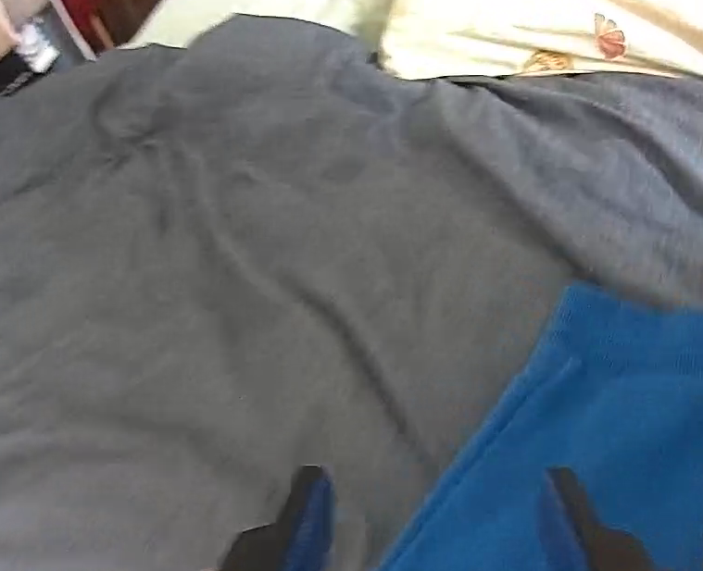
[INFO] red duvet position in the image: not in view
[INFO] depth of the spot at pixel 18,518 (inches): 13.1
[INFO] sensor-to-spot at pixel 275,435 distance (inches): 12.1
[INFO] pixel of the grey duvet: 88,357
